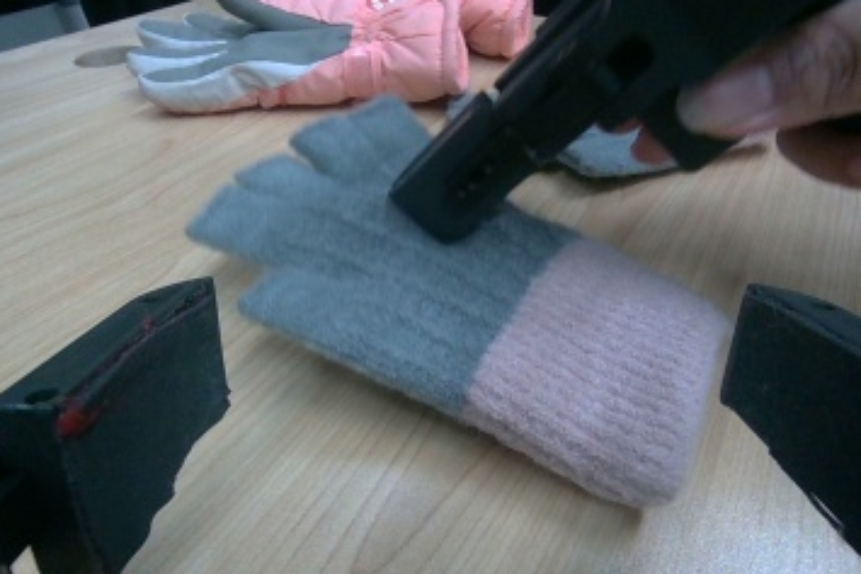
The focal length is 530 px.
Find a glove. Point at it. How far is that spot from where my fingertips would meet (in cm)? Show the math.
Where the fingertips would meet: pixel (469, 318), depth ≈ 11.4 cm
Glove: pixel (445, 308), depth ≈ 14.6 cm
Ahead = object depth - fingertip depth = 14.6 - 11.4 = 3.2 cm
Right of the fingertips ≈ -0.4 cm
Down from the fingertips ≈ -0.1 cm
Straight-line distance = sqrt(ahead^2 + right^2 + down^2) = sqrt(3.2^2 + (-0.4)^2 + (-0.1)^2) = 3.2 cm
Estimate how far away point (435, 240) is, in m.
0.158
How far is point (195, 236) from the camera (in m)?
0.165
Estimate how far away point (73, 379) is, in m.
0.062
